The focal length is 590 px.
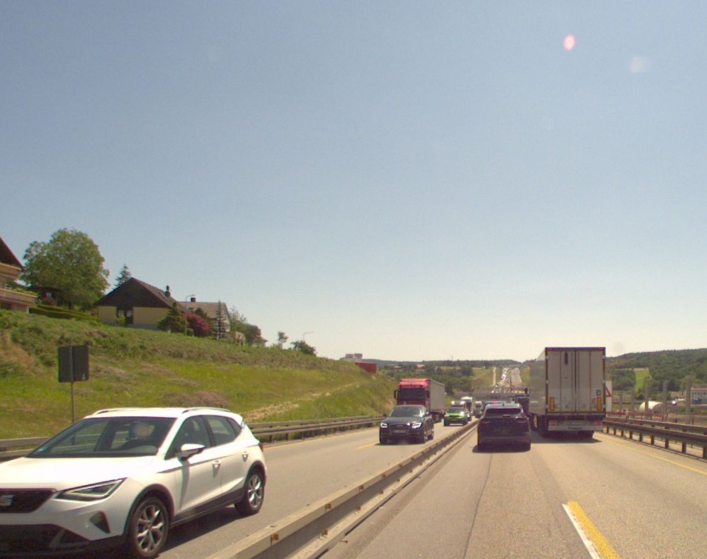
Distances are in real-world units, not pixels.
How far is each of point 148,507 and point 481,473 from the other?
25.6ft

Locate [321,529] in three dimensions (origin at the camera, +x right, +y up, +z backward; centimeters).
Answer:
(-34, -263, -620)

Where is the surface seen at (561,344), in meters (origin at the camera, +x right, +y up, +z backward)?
(8.71, -2.50, -23.51)

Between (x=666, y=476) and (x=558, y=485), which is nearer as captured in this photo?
(x=558, y=485)

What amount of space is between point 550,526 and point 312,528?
286 centimetres

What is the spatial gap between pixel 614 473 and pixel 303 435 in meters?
21.4

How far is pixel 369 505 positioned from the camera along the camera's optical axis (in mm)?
8006

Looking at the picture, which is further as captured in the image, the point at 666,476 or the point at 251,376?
the point at 251,376

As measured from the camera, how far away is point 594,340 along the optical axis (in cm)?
2345

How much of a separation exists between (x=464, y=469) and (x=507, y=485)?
307 cm

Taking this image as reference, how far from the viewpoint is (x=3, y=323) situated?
52.8 m

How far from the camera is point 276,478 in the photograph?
371 inches

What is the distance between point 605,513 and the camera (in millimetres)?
7121

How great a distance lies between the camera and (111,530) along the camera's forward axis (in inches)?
247

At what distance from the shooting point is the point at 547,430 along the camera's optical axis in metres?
25.3

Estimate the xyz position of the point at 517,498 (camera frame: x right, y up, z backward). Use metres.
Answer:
(2.54, -3.35, -8.58)

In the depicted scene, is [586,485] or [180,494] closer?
[180,494]

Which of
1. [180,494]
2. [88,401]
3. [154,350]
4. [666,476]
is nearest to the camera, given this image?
[180,494]

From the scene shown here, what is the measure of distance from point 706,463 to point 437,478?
717 cm

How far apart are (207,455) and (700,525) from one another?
239 inches

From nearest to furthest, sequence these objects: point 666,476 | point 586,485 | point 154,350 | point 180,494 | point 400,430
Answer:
point 180,494 → point 586,485 → point 666,476 → point 400,430 → point 154,350

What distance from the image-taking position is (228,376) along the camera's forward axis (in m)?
67.8

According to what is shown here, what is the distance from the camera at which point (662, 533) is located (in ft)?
18.7
